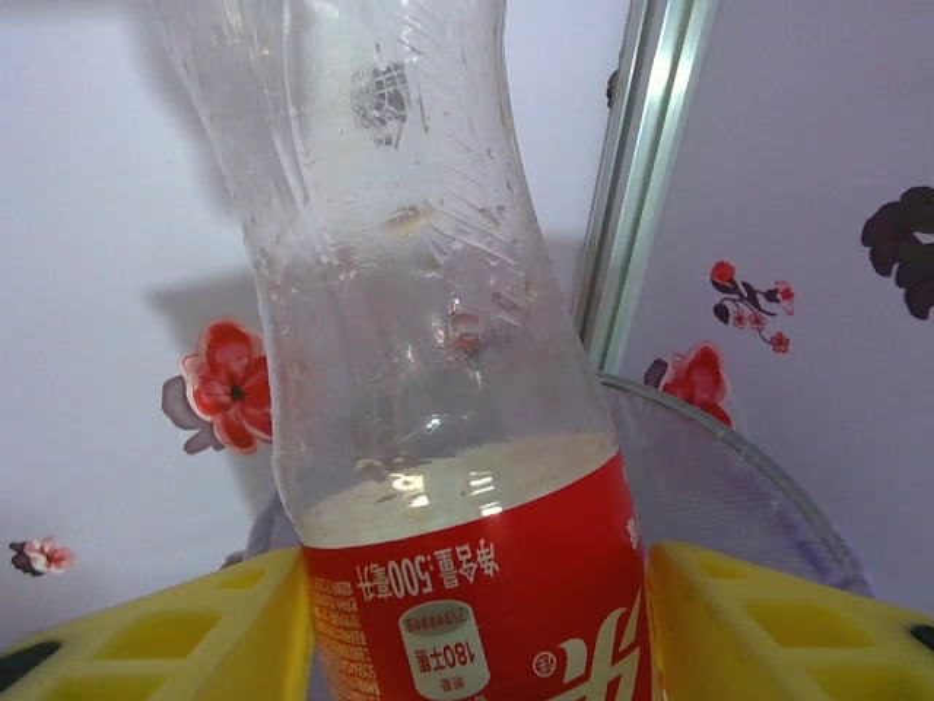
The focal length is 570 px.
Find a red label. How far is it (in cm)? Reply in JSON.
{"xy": [517, 605], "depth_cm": 7.5}
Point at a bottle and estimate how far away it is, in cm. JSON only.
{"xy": [453, 481], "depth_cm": 8.1}
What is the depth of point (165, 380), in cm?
37.6
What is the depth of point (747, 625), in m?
0.064
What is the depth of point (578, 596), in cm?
7.8
